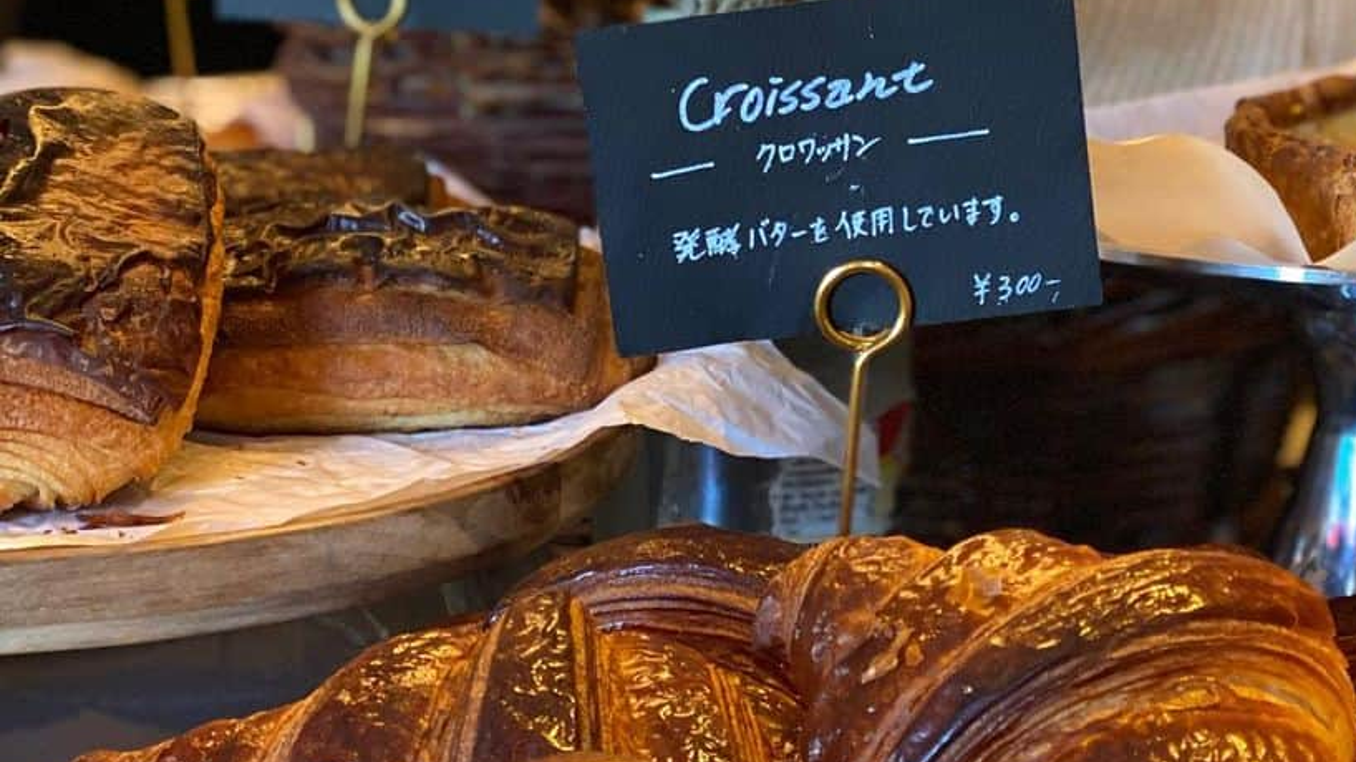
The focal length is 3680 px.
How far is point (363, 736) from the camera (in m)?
0.583
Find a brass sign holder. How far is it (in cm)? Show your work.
Position in the image: (861, 355)
Endpoints: (844, 532), (869, 260)
Apparent size = √((869 - 844)² + (532 - 260)²) = 273 px
Real size ≈ 5.5 cm
Depth = focal length × real size / apparent size = 3680 × 5.5 / 273 = 74.1 cm
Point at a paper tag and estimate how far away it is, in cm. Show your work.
Position in the image: (842, 163)
Endpoints: (595, 186), (1084, 136)
Apparent size = √((1084 - 595)² + (186 - 136)²) = 492 px
Real size ≈ 9.8 cm
Depth = focal length × real size / apparent size = 3680 × 9.8 / 492 = 73.3 cm
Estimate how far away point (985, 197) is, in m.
0.738
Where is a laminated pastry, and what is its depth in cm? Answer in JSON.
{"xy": [446, 742], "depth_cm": 58.0}
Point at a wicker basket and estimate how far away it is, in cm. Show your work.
Position in the image: (1099, 419)
Endpoints: (912, 456), (1292, 388)
Apparent size = √((1292 - 912)² + (456 - 388)²) = 386 px
Real size ≈ 10.0 cm
Depth = focal length × real size / apparent size = 3680 × 10.0 / 386 = 95.3 cm
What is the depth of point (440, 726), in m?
0.584
